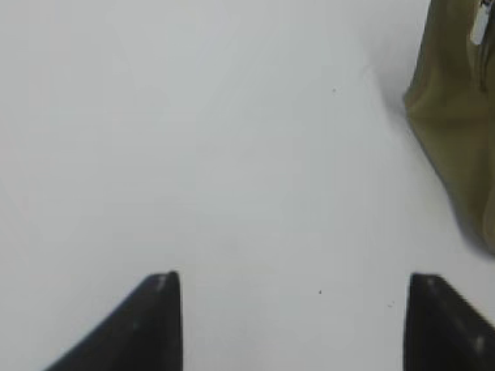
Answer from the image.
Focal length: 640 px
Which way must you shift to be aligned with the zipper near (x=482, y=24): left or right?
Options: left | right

right

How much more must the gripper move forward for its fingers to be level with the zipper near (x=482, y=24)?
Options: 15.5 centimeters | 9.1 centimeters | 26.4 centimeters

26.4 centimeters

